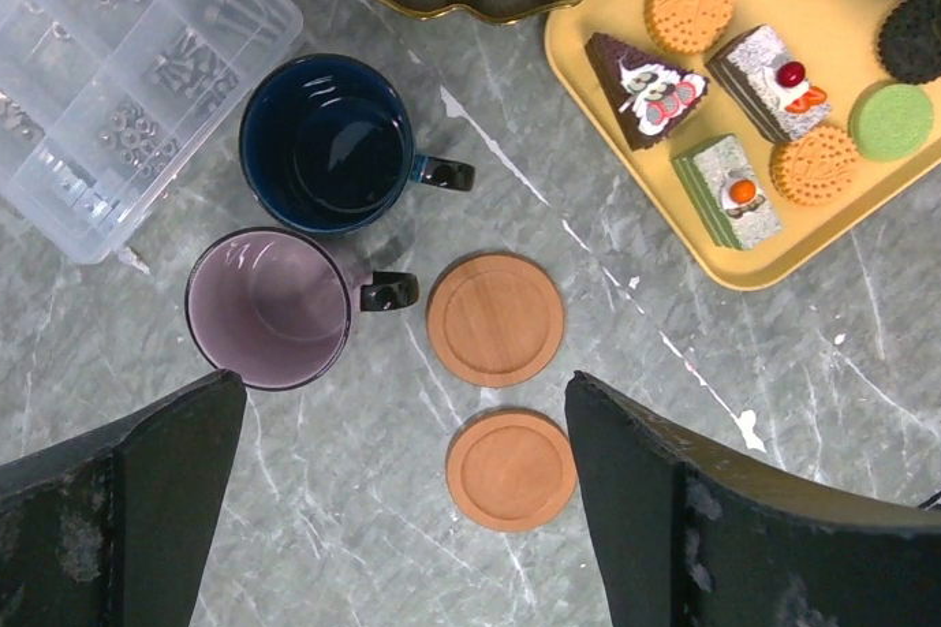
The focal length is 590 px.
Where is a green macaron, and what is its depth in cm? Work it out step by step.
Location: (891, 120)
Edge pixels: (850, 122), (932, 122)
Apparent size = 932 - 850 = 82 px
True size ≈ 4.7 cm
Distance = focal length · true size / apparent size = 590 · 4.7 / 82 = 33.8 cm
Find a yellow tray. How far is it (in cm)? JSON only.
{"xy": [825, 12], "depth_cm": 34.7}
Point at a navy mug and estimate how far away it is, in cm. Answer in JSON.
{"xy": [331, 161], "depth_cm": 37.6}
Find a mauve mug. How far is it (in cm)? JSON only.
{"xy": [275, 295], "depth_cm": 39.2}
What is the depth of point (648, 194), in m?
0.36
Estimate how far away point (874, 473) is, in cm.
40.4
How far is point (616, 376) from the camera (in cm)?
39.9
